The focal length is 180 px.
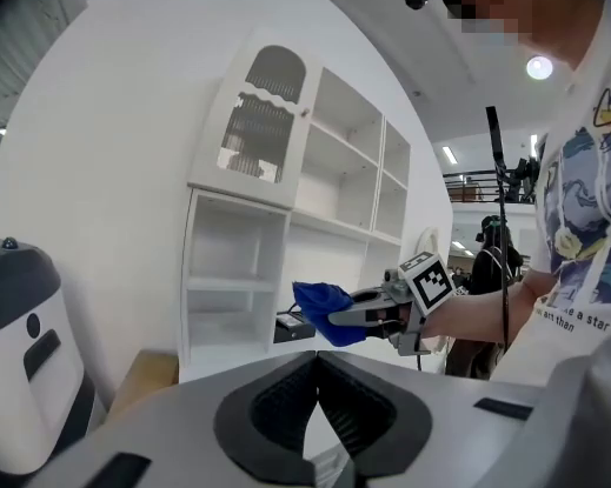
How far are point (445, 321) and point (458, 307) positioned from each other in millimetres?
32

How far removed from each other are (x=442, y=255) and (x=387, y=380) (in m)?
2.400

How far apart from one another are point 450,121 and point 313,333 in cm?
497.4

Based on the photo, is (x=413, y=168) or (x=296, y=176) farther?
(x=413, y=168)

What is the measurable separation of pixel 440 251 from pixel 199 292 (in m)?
2.336

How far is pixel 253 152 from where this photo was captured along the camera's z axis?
0.473 meters

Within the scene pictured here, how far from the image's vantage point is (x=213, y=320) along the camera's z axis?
639mm

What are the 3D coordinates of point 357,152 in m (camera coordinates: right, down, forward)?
(0.201, -0.372, 0.665)

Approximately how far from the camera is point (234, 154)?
44.8 cm

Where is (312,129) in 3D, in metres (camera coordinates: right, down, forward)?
(0.020, -0.401, 0.578)

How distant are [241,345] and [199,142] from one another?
2.111ft

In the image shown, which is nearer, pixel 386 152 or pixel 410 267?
pixel 410 267

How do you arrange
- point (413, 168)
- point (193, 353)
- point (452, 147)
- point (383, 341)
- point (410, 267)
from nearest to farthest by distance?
point (410, 267), point (193, 353), point (383, 341), point (413, 168), point (452, 147)

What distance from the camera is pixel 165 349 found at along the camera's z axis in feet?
1.733

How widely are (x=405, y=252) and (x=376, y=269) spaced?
50.6cm

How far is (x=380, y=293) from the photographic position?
10.19 inches

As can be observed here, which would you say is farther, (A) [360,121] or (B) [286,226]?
(A) [360,121]

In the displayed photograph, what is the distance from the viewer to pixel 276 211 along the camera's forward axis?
0.527 meters

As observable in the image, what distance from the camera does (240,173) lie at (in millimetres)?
452

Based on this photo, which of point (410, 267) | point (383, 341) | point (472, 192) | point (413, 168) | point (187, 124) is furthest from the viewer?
point (472, 192)

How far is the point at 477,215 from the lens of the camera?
106.31 inches

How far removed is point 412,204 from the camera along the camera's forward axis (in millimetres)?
1320

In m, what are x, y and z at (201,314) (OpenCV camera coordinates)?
(-0.415, 0.270, 0.620)
